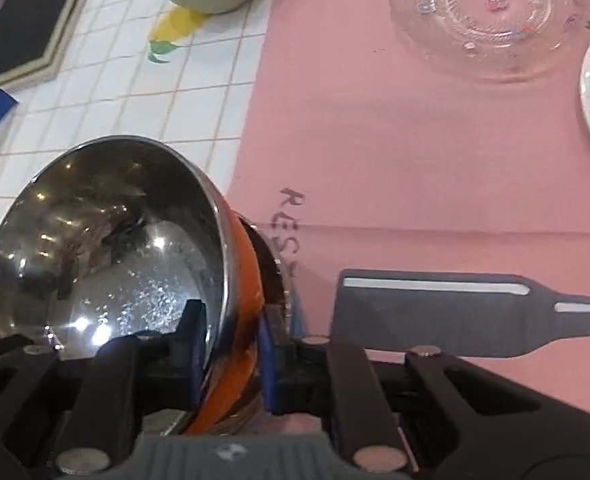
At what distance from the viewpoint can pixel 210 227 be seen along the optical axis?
16.9 cm

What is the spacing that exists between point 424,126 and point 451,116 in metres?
0.02

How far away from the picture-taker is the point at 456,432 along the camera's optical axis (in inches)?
2.61

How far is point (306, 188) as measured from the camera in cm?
31.1

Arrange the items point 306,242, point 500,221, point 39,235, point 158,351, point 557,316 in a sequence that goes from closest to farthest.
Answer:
point 158,351 → point 39,235 → point 557,316 → point 500,221 → point 306,242

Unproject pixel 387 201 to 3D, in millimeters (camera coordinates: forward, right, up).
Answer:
(290, 54, 22)

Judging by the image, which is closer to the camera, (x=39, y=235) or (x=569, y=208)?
(x=39, y=235)

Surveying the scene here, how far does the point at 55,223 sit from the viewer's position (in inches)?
7.10

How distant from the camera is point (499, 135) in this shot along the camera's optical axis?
0.28 m

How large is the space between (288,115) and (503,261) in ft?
0.56

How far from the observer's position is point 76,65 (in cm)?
44.9

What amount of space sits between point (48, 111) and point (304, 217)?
298mm

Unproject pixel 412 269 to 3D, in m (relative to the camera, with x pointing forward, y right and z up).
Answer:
(0.271, 0.064, -0.017)

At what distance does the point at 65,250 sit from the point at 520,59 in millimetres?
286

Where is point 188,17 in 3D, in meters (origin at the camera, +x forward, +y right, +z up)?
(0.414, -0.093, 0.198)

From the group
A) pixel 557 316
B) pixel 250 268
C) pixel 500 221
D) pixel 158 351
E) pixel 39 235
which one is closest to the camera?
pixel 158 351

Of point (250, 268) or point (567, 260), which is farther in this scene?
point (567, 260)

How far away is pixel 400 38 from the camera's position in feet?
1.07

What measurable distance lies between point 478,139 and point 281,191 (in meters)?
0.13

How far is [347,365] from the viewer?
9.0 centimetres

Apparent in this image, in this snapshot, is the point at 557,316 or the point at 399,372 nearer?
the point at 399,372

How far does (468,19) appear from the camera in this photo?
31.3 cm

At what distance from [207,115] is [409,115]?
148mm
